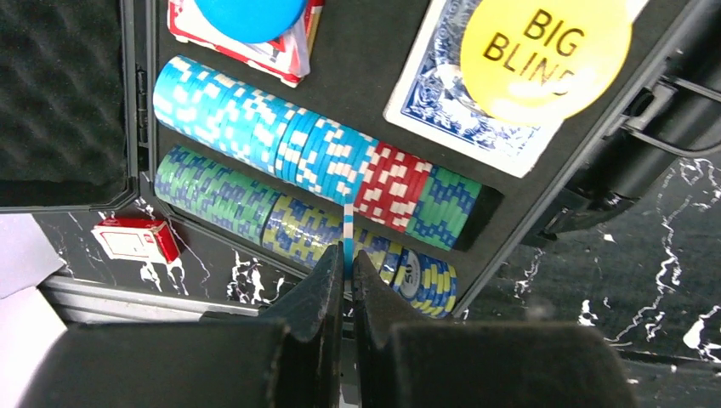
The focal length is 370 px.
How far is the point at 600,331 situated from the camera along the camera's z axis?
0.848 feet

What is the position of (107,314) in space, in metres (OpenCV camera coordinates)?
(-0.303, 0.131, 0.447)

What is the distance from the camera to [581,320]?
258 mm

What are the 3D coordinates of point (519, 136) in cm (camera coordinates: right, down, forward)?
(6.7, -2.9, 14.9)

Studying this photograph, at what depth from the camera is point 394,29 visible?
0.145 m

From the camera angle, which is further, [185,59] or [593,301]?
[593,301]

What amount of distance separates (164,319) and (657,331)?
45.3cm

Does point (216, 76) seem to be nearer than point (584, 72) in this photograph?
No

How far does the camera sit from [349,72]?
0.524 ft

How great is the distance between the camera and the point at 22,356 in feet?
1.358

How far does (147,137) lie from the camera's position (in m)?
0.211

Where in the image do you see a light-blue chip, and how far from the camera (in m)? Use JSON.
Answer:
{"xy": [348, 238], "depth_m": 0.134}

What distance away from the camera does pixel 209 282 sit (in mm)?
352

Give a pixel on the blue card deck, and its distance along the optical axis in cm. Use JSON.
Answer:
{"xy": [451, 110], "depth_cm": 15.1}

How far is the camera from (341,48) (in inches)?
6.11

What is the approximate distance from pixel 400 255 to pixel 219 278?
213 mm

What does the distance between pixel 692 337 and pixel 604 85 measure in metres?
0.226

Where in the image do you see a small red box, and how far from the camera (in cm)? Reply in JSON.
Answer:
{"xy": [136, 240], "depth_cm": 32.2}

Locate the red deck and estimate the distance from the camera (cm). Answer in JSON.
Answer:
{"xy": [272, 55], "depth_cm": 15.1}

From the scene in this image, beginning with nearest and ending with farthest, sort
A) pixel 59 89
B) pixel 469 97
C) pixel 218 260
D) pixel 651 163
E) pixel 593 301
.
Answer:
pixel 469 97 → pixel 651 163 → pixel 59 89 → pixel 593 301 → pixel 218 260

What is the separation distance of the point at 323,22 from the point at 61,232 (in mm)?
378

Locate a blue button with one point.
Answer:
[251, 8]
